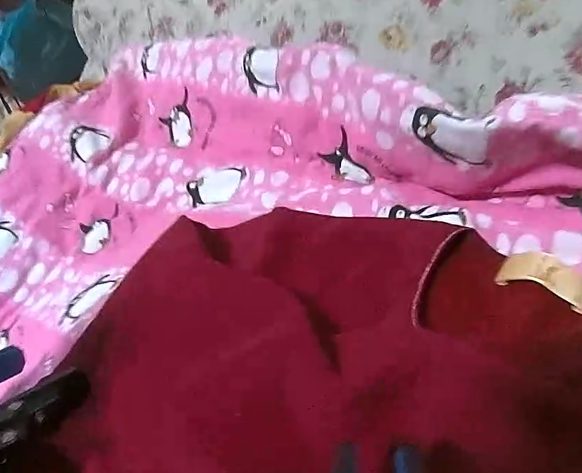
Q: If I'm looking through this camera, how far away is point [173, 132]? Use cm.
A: 42.7
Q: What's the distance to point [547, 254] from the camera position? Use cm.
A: 18.6
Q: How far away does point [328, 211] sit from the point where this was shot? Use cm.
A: 29.7
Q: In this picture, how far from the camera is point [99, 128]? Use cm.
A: 44.2
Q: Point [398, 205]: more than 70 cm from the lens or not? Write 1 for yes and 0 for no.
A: 0
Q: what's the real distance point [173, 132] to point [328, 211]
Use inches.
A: 8.5
